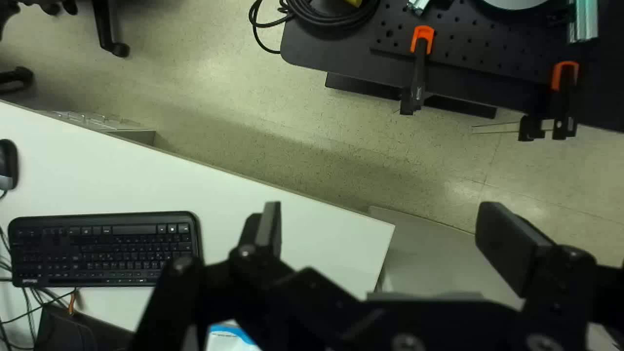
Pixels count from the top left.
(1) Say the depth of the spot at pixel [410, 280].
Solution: approximately 78.4 cm
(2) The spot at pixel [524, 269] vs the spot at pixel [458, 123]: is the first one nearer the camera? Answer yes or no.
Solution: yes
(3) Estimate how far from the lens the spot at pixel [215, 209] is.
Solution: approximately 79.1 cm
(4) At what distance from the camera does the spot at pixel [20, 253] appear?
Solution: approximately 85.9 cm
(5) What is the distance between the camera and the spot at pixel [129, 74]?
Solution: approximately 162.5 cm
